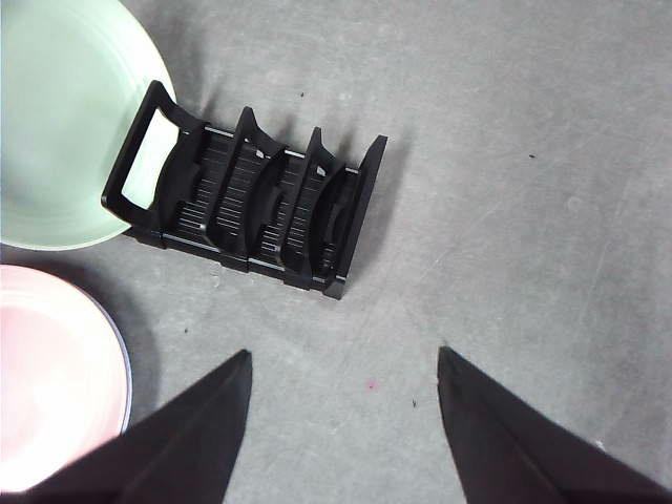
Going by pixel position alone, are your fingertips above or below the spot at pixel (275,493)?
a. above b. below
a.
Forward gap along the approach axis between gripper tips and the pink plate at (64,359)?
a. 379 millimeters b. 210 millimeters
b.
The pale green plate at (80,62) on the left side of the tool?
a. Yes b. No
a.
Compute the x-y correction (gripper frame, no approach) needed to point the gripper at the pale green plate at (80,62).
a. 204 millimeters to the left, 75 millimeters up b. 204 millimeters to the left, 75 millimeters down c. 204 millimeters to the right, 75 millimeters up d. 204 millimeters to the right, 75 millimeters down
a.
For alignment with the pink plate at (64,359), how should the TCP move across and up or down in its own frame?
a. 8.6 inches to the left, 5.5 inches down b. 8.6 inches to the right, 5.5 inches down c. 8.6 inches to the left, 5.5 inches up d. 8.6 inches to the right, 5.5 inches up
a.
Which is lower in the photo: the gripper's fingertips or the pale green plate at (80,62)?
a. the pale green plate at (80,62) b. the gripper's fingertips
b.
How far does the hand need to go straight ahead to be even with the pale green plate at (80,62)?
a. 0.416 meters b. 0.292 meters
b.
